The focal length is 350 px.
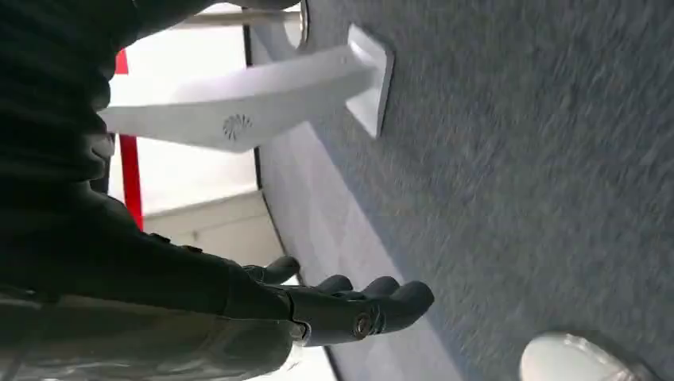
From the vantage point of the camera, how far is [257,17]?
1925 millimetres
